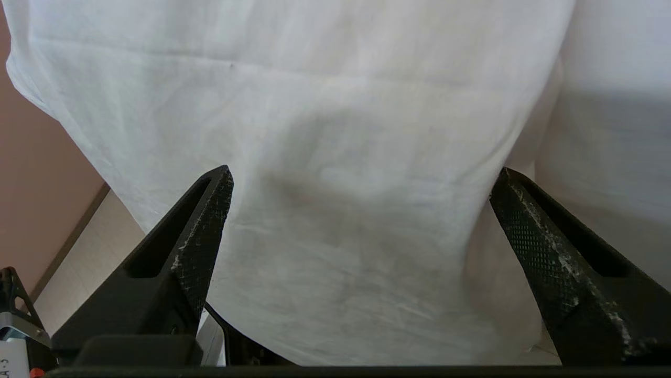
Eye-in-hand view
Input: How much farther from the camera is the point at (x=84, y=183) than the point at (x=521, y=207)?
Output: ~168.1 cm
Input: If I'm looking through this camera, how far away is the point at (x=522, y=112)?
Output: ~10.2 cm
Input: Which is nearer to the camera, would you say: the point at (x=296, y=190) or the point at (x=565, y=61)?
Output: The point at (x=565, y=61)
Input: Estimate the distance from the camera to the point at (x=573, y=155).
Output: ~13.5 cm
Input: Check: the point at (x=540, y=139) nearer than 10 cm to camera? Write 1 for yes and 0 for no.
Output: 0
